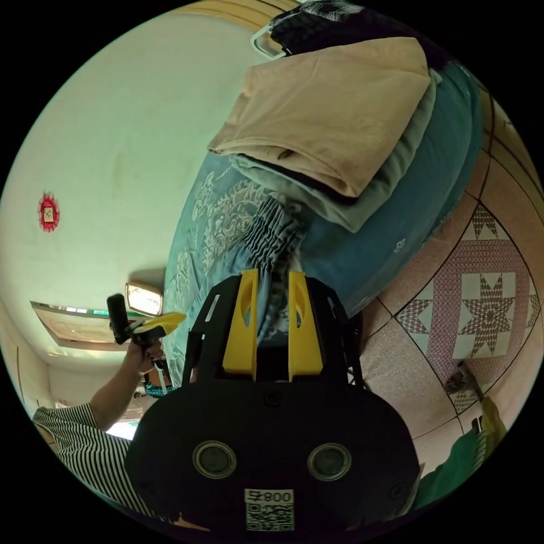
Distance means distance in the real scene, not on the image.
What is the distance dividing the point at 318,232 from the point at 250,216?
18.3cm

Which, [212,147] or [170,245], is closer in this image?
[212,147]

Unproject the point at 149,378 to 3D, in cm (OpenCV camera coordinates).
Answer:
(-212.2, 179.6, 192.6)

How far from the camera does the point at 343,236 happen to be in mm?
186

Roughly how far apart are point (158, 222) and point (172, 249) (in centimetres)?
22.6

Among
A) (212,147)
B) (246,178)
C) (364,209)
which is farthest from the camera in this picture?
(246,178)

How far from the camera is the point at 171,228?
3.320 ft

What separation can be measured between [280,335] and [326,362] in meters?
0.231

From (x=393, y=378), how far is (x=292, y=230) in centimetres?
79.2

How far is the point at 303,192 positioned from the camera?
0.206 metres

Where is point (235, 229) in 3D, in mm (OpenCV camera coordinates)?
(-89, -114, 376)

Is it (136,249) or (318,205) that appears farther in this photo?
(136,249)

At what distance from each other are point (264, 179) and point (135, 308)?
1771 millimetres

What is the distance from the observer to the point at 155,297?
1.251 metres

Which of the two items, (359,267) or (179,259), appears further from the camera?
(179,259)

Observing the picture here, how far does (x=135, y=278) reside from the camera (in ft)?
3.712

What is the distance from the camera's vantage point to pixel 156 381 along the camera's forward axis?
78.01 inches

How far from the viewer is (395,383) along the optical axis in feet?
1.579

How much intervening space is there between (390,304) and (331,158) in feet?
2.276

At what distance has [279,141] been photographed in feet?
0.386

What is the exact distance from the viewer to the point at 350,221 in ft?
0.475

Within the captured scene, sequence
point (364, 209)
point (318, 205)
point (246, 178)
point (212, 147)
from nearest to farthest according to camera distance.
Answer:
point (364, 209) < point (318, 205) < point (212, 147) < point (246, 178)

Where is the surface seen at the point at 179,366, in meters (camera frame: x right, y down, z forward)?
(-0.516, 0.506, 0.717)
